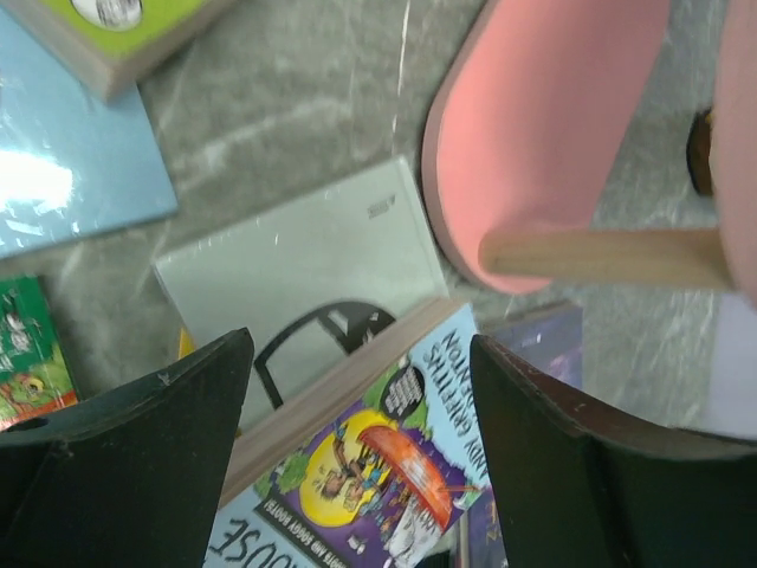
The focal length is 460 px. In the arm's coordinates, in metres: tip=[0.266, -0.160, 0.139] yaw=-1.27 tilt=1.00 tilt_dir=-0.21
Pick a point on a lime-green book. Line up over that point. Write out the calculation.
Lime-green book: at (111, 42)
Where the gripper would land: (249, 313)
Offset right in the picture ~ -0.060 m
Offset up in the picture ~ 0.104 m
Picture right, in the arm's axes = (cos(yaw), sin(yaw)) = (cos(-1.27), sin(-1.27)) = (0.296, -0.955)
Picture up, in the arm's axes = (-sin(yaw), cos(yaw)) = (0.955, 0.296)
Move = offset right * picture right + offset up * picture up = -0.060 * (0.296, -0.955) + 0.104 * (0.955, 0.296) = (0.082, 0.088) m
Goal = tip + move = (0.266, -0.160) + (0.082, 0.088) = (0.348, -0.072) m
Distance to move = sqrt(0.082**2 + 0.088**2) = 0.120 m
Lined up to begin with (within 0.02 m)? 0.120 >= 0.02, so no
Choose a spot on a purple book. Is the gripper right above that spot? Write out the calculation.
Purple book: at (545, 336)
Where the gripper would land: (249, 313)
Offset right in the picture ~ 0.258 m
Offset up in the picture ~ -0.035 m
Picture right, in the arm's axes = (cos(yaw), sin(yaw)) = (cos(-1.27), sin(-1.27)) = (0.296, -0.955)
Picture up, in the arm's axes = (-sin(yaw), cos(yaw)) = (0.955, 0.296)
Move = offset right * picture right + offset up * picture up = 0.258 * (0.296, -0.955) + (-0.035) * (0.955, 0.296) = (0.043, -0.257) m
Goal = tip + move = (0.266, -0.160) + (0.043, -0.257) = (0.309, -0.417) m
Distance to move = sqrt(0.043**2 + (-0.257)**2) = 0.261 m
Lined up (within 0.02 m)? 0.261 >= 0.02, so no
